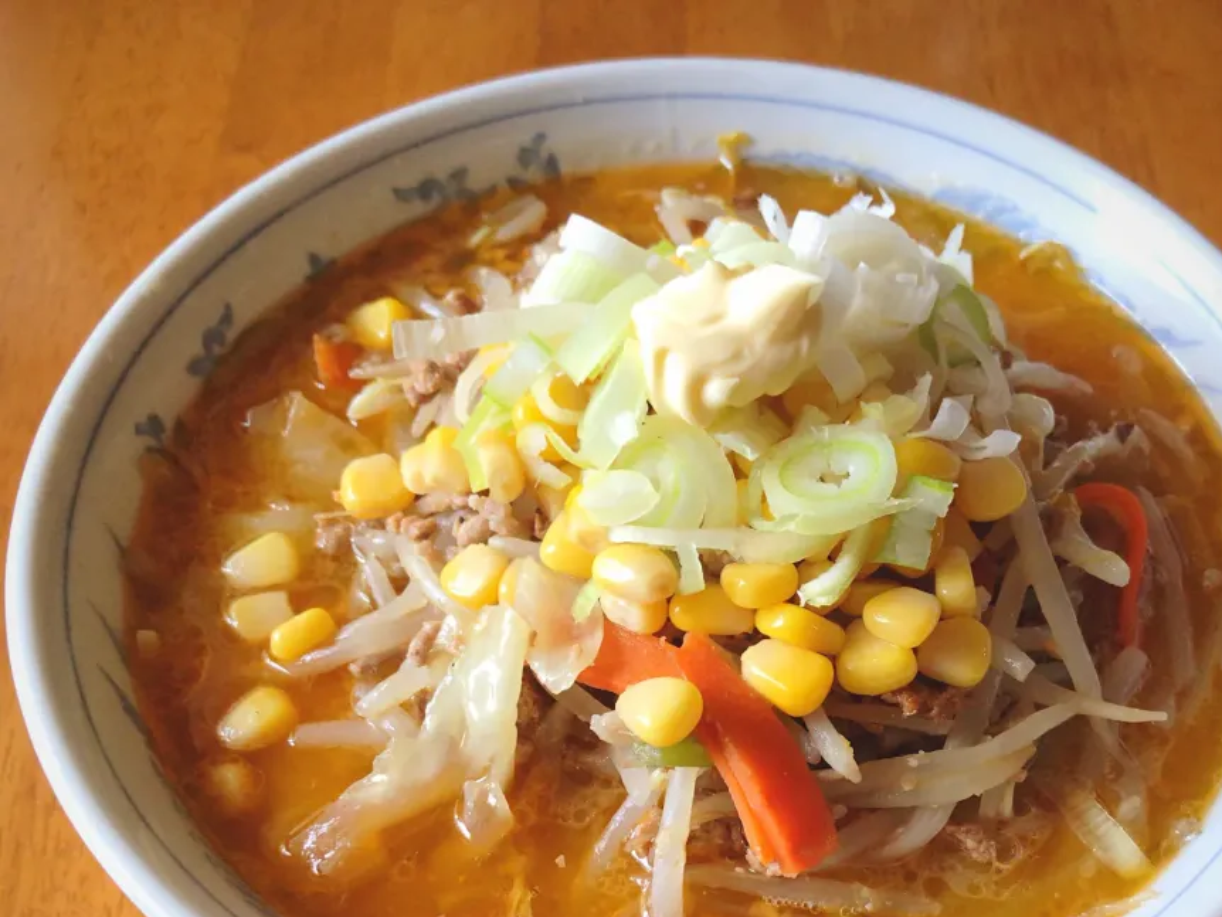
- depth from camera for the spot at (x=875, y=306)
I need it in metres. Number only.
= 0.289
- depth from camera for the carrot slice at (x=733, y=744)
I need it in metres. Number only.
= 0.283
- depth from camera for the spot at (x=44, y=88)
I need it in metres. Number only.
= 0.407
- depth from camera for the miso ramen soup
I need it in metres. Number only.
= 0.283
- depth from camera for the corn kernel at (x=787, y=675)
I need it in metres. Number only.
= 0.278
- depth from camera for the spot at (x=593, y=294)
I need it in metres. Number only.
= 0.304
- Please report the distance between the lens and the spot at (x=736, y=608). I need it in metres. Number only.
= 0.283
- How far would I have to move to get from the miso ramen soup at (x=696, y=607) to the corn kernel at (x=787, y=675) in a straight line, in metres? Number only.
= 0.018
